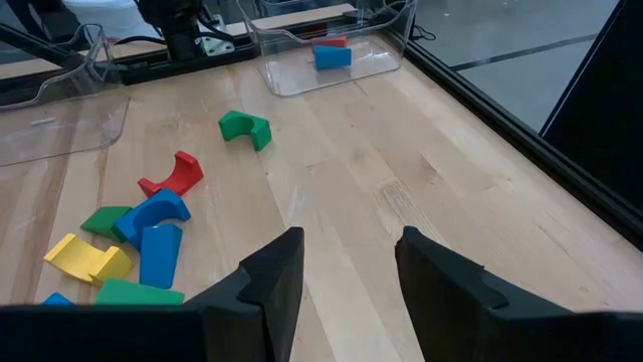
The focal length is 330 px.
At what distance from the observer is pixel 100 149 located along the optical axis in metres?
0.436

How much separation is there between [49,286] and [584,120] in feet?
5.636

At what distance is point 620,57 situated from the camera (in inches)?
45.38

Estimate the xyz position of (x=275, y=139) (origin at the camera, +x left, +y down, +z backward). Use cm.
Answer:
(6.4, -5.7, -43.4)

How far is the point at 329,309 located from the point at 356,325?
2.6 cm

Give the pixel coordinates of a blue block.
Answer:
(331, 56)

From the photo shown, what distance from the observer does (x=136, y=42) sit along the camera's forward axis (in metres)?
0.652

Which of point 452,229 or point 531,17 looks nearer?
point 452,229

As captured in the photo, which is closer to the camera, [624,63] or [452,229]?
[452,229]

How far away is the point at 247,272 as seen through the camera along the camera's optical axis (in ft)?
0.233

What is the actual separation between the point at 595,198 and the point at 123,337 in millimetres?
413

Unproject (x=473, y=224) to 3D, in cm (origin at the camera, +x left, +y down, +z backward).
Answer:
(-15.1, 4.3, -32.8)

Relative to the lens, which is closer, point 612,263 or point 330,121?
point 612,263

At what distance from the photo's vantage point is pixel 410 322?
0.265 m

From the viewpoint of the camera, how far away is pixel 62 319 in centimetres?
3.4

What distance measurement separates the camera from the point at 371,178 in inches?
14.89

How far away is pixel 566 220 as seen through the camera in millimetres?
325

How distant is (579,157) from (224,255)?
1.599m
